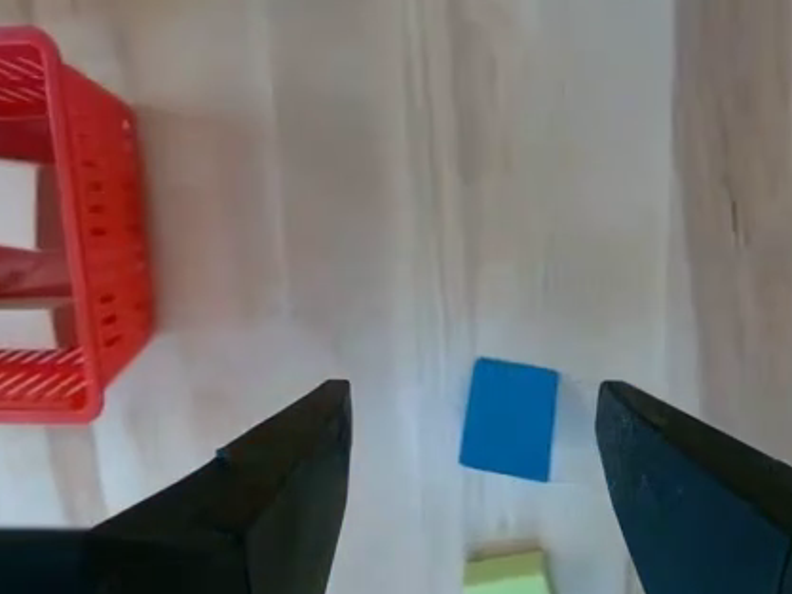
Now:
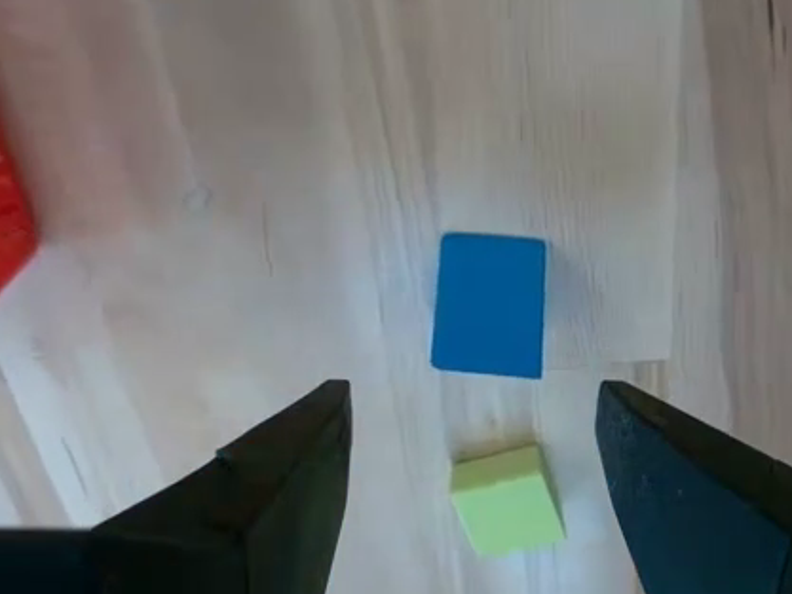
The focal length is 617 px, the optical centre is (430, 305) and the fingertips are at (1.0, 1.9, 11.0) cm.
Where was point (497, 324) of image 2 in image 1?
[514, 432]
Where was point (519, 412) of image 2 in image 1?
[527, 518]
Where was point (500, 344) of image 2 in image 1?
[515, 449]
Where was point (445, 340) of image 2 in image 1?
[471, 441]
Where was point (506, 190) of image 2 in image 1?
[529, 329]
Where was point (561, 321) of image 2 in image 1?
[566, 441]
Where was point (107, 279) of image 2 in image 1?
[199, 370]
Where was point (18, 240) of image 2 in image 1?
[143, 330]
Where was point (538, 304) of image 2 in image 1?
[549, 420]
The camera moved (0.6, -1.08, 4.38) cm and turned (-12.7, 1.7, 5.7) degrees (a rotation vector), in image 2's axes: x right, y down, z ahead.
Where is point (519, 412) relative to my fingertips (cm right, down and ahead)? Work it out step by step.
In image 1: (527, 518)
Lens distortion: small
Without the rotation = (527, 518) rotated by (12.7, -1.7, -5.7) degrees = (517, 364)
Shift in y = 364 − 412 = -48 px
Pixels from centre = 364 − 305 = 59 px
Depth = (focal length × move down − pixels from centre × move ahead) ÷ shift = (617 × (-1.08) − 59 × 4.38) ÷ (-48) = (-666.36 − 258.42) ÷ (-48) = -924.78 ÷ (-48) = 19.3 cm
Right of the camera = (x − centre x) × depth ÷ focal length = (519 − 430) × 19.3 ÷ 617 = 2.8 cm
Down from the camera = (y − centre y) × depth ÷ focal length = (412 − 305) × 19.3 ÷ 617 = 3.3 cm
From the fingertips = (right, down, depth) − fingertips = (2.8, 3.3, 19.3) − (1.0, 1.9, 11.0) = (1.8, 1.4, 8.3) cm
Would closing now pinch that exact spot? no
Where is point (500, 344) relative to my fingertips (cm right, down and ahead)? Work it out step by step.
In image 1: (515, 449)
Lens distortion: small
Without the rotation = (515, 449) rotated by (12.7, -1.7, -5.7) degrees = (501, 302)
Shift in y = 302 − 344 = -42 px
Pixels from centre = 302 − 305 = -3 px
Depth = (focal length × move down − pixels from centre × move ahead) ÷ shift = (617 × (-1.08) − (-3) × 4.38) ÷ (-42) = (-666.36 − (-13.14)) ÷ (-42) = -653.22 ÷ (-42) = 15.6 cm
Right of the camera = (x − centre x) × depth ÷ focal length = (500 − 430) × 15.6 ÷ 617 = 1.8 cm
Down from the camera = (y − centre y) × depth ÷ focal length = (344 − 305) × 15.6 ÷ 617 = 1.0 cm
From the fingertips = (right, down, depth) − fingertips = (1.8, 1.0, 15.6) − (1.0, 1.9, 11.0) = (0.8, -0.9, 4.6) cm
Would closing now pinch that exact spot? no
